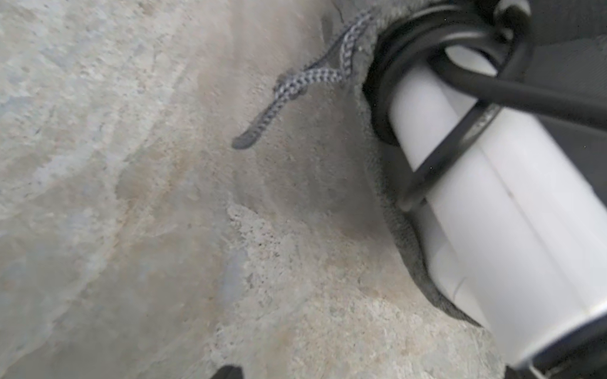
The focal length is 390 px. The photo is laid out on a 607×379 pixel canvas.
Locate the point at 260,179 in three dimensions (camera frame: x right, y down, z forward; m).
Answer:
(-0.018, -0.005, 0.181)

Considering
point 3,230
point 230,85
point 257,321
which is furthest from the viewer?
point 230,85

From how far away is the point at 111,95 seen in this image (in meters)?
0.165

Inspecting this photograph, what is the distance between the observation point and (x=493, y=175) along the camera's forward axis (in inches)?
2.83

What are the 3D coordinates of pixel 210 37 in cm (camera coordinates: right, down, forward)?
(-4.2, -6.7, 19.0)

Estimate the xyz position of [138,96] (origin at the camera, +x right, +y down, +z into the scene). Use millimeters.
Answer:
(-63, -35, 169)

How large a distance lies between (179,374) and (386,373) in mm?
87

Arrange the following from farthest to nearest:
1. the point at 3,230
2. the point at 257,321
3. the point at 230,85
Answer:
the point at 230,85 → the point at 257,321 → the point at 3,230

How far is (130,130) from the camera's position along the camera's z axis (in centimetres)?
16.4

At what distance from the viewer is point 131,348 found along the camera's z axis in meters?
0.145

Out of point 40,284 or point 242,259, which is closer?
point 40,284

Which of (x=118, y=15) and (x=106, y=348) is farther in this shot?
(x=118, y=15)

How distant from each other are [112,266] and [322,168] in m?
0.093

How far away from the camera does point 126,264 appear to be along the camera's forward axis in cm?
15.1

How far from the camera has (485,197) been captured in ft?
0.236

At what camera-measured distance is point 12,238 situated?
0.141 metres

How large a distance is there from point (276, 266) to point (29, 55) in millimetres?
115

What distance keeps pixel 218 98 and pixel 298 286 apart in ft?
0.278

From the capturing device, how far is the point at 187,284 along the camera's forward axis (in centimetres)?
15.7

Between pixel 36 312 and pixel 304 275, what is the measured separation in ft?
0.289

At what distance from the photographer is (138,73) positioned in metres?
0.172

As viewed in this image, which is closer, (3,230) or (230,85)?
(3,230)
